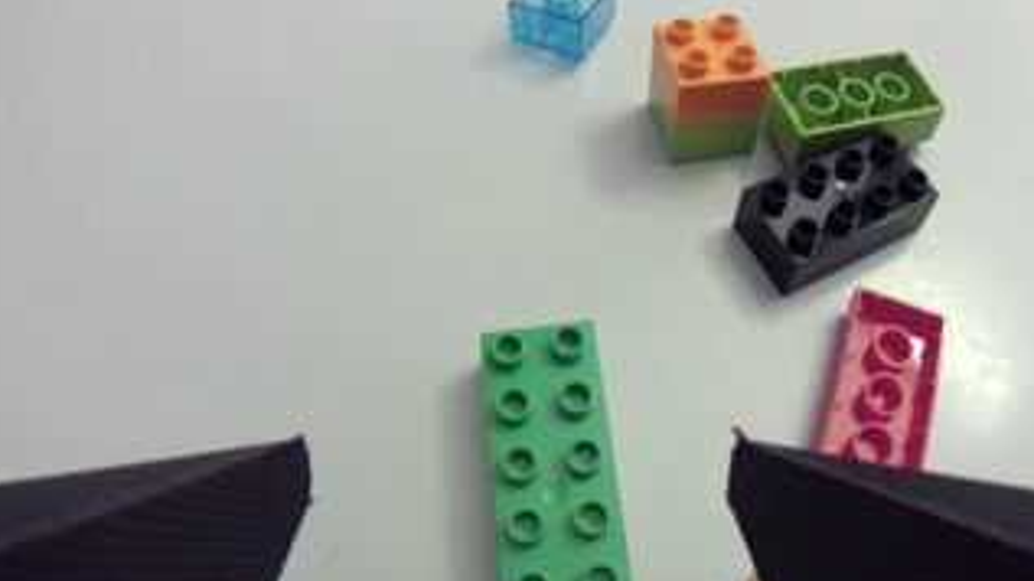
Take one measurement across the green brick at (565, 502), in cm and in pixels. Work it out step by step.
True span ≈ 3.0 cm
Opposite edges: (493, 512), (616, 496)
Span in the image = √((616 − 493)² + (512 − 496)²) = 124 px
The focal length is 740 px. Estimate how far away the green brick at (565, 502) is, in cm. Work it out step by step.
Depth = focal length × true span ÷ span in the image = 740 × 3.0 ÷ 124 = 17.9 cm
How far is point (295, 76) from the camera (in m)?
0.29
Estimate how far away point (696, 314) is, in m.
0.22
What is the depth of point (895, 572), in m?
0.07
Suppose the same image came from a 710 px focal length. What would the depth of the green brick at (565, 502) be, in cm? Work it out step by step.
Depth = focal length × true span ÷ span in the image = 710 × 3.0 ÷ 124 = 17.2 cm
